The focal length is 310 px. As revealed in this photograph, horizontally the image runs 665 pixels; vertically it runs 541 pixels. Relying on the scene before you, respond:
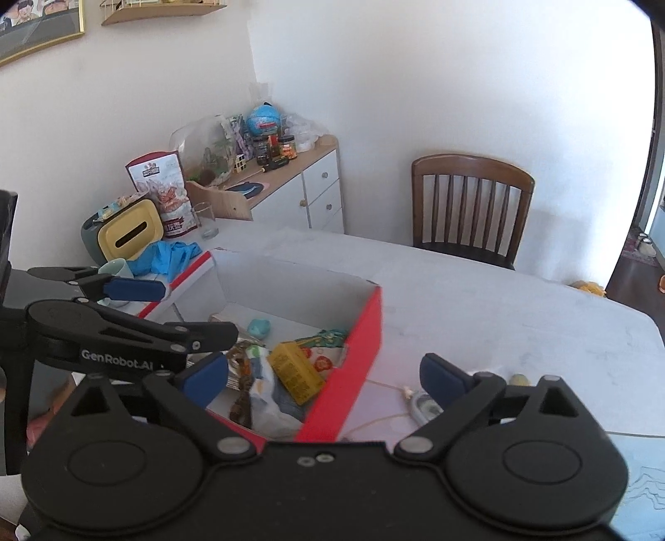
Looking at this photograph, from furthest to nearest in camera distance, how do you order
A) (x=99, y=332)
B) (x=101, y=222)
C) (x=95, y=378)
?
1. (x=101, y=222)
2. (x=99, y=332)
3. (x=95, y=378)

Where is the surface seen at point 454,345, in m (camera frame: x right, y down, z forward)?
(0.181, 0.087, 0.399)

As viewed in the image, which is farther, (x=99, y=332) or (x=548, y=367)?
(x=548, y=367)

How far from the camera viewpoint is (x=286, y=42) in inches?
37.92

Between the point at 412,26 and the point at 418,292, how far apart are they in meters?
0.950

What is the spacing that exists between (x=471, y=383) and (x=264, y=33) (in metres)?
1.413

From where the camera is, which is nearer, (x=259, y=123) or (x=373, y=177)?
(x=259, y=123)

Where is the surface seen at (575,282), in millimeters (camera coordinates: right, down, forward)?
(1112, -2, 1048)

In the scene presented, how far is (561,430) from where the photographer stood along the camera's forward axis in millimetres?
50

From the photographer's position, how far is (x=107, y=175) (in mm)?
687

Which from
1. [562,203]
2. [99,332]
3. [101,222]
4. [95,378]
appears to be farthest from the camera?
[562,203]

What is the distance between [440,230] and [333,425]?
102.2cm

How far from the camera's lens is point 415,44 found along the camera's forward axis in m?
0.803

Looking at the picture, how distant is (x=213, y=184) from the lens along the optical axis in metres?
0.907

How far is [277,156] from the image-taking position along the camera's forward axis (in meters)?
1.069

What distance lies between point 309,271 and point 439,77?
36.73 inches

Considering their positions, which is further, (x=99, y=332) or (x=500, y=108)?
(x=500, y=108)

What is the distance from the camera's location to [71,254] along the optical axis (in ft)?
2.097

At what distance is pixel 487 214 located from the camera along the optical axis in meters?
1.019

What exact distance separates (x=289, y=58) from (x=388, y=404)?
1.263m

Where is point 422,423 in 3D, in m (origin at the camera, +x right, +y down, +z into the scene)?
(0.111, 0.159, 0.315)

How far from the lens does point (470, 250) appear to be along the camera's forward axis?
1107 mm

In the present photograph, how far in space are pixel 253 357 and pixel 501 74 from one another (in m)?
1.112
